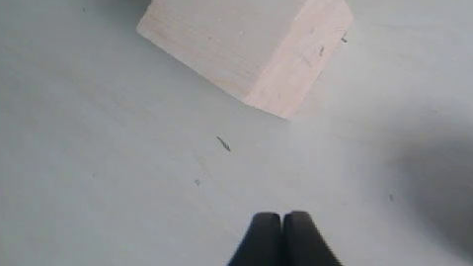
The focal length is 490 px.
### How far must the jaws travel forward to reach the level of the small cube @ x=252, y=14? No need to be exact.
about 15 cm

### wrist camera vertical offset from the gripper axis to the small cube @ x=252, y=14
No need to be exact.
3 cm up

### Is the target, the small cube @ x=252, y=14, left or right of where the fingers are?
left

